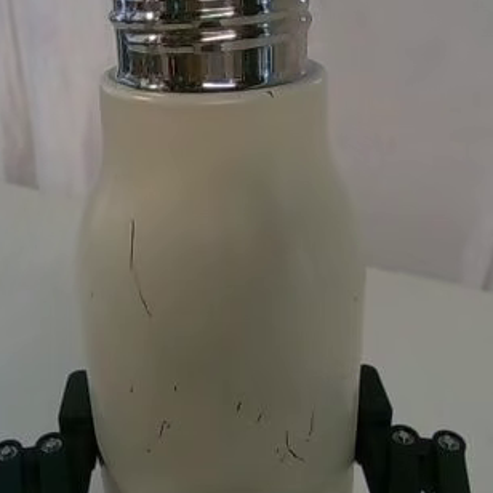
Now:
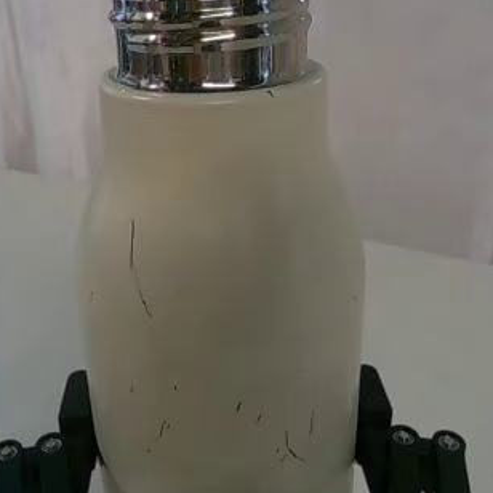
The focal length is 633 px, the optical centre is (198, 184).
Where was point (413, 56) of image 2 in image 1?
[411, 83]
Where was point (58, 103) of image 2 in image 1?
[59, 117]
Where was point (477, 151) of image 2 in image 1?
[473, 177]
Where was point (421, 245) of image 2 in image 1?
[416, 268]
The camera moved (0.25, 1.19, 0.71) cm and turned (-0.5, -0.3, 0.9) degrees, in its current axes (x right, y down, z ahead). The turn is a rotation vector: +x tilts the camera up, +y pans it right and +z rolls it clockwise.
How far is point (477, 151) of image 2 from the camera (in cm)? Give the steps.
Match in image 1: (473, 177)
Lens distortion: small
Without the rotation = (473, 177) rotated by (0.5, 0.3, -0.9) degrees = (477, 167)
Disparity in y = 167 − 151 = 16 px
Pixels from centre = 167 − 184 = -17 px
Depth = (focal length × move down − pixels from centre × move ahead) ÷ disparity = (633 × 1.19 − (-17) × 0.71) ÷ 16 = (753.27 − (-12.07)) ÷ 16 = 765.34 ÷ 16 = 47.8 cm
